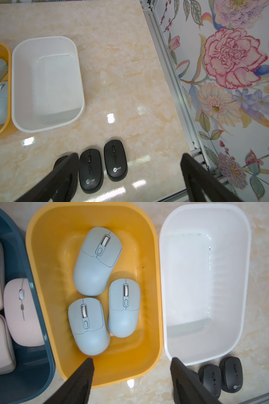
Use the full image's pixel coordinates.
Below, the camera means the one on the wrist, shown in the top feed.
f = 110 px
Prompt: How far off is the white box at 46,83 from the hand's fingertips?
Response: roughly 15.0 in

